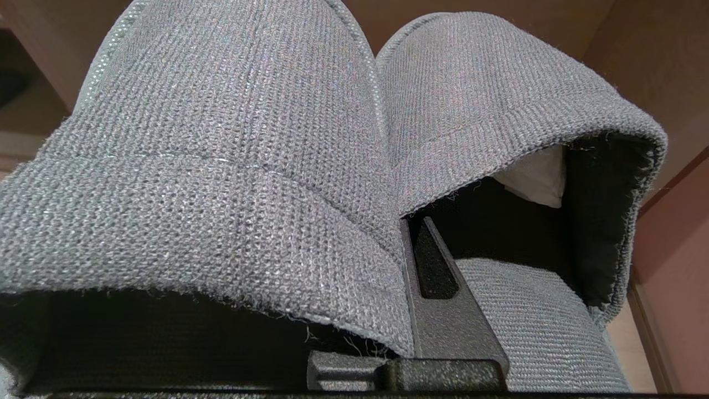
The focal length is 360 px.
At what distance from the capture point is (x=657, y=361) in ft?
2.18

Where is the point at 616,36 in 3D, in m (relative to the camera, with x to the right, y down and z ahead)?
(0.652, -0.411, 0.887)

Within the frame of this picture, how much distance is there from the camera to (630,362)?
67.3cm

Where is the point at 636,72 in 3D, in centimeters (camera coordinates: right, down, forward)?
(63.4, -28.8, 80.0)

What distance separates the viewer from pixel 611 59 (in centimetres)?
89.3

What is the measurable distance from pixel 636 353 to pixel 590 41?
0.80m

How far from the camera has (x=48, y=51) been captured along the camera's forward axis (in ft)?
2.09

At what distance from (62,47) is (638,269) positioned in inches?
48.20

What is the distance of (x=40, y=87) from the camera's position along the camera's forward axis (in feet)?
3.35

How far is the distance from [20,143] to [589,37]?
152.2 cm

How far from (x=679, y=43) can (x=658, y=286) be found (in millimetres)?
475

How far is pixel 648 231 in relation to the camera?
73.0 cm

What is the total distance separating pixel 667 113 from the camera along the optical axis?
2.286ft

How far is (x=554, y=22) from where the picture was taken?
0.95m

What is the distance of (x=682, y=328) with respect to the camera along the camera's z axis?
637mm

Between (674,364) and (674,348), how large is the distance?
28mm

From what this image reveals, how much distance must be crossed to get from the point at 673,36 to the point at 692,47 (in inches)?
2.43

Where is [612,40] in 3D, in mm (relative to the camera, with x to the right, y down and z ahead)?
(651, -406, 901)
